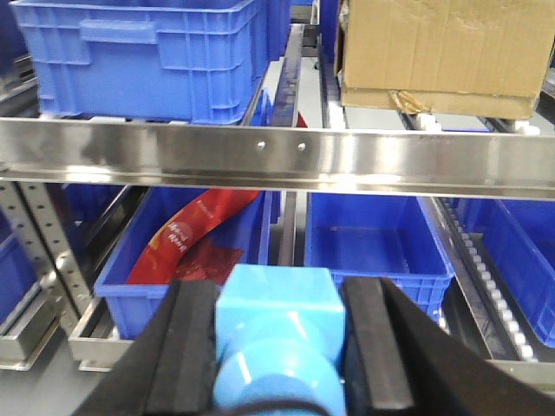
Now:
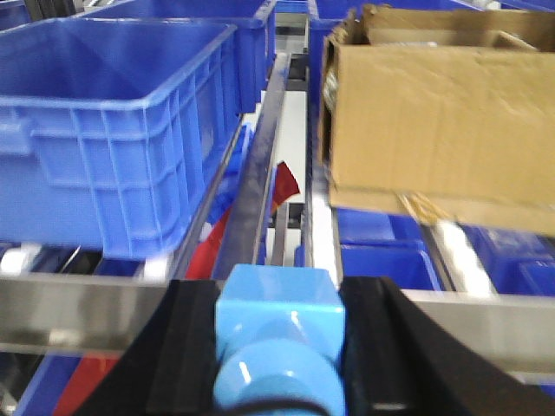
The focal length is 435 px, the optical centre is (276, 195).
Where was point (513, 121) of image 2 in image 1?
[466, 33]
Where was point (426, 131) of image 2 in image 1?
[408, 43]
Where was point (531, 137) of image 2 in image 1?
[478, 44]
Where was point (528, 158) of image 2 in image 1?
[477, 60]
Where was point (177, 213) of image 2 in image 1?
[239, 98]
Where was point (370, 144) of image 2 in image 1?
[371, 54]
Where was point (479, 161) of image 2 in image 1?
[444, 64]
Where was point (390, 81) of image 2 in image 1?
[384, 7]
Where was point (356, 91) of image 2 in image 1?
[361, 14]
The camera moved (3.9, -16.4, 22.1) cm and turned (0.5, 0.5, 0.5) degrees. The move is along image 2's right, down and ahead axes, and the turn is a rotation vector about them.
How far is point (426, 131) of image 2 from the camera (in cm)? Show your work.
Match in image 1: (408, 43)
Lens distortion: small
With the camera's turn undone = (408, 43) rotated by (-0.5, -0.5, -0.5) degrees = (402, 47)
Parallax in y = 47 - 131 = -84 px
Pixels from centre = 47 - 195 = -148 px
Depth = (focal length × move down - pixels from centre × move ahead) / parallax = (435 × (-16.4) - (-148) × 22.1) / (-84) = (-7134 - (-3270.8)) / (-84) = -3863.2 / (-84) = 46.0 cm
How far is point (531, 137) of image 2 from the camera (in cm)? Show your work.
Match in image 1: (478, 44)
Lens distortion: small
With the camera's turn undone = (478, 44) rotated by (-0.5, -0.5, -0.5) degrees = (472, 47)
Parallax in y = 47 - 137 = -90 px
Pixels from centre = 47 - 195 = -148 px
Depth = (focal length × move down - pixels from centre × move ahead) / parallax = (435 × (-16.4) - (-148) × 22.1) / (-90) = (-7134 - (-3270.8)) / (-90) = -3863.2 / (-90) = 42.9 cm
